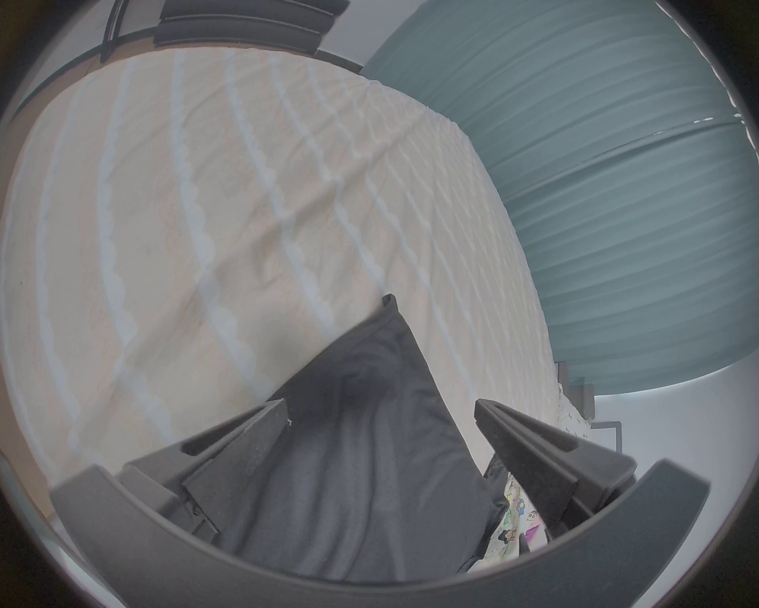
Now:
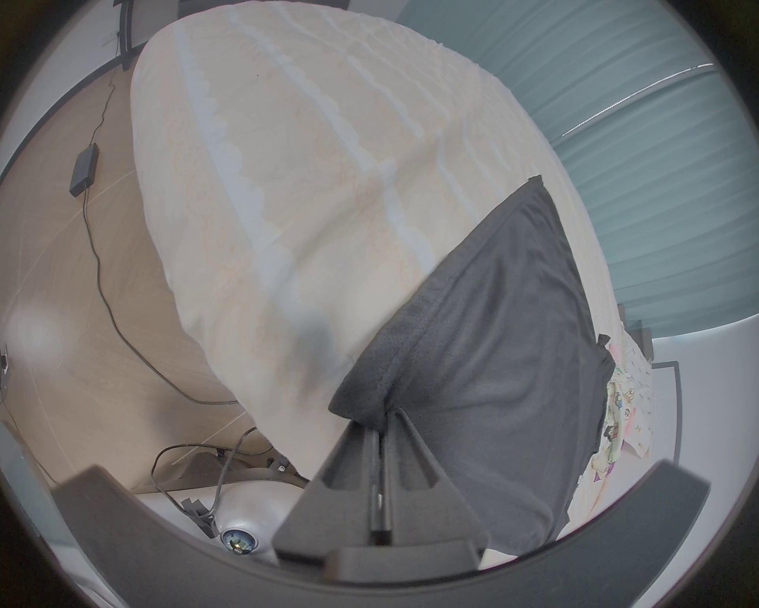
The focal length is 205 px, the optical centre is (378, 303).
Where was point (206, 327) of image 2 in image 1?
moved
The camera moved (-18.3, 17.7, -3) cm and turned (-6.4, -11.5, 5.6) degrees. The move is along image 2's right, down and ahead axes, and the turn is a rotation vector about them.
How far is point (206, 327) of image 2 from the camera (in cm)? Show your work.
Same point in image 1: it moved, so can't triangulate
Estimated depth ~ 7.4 cm
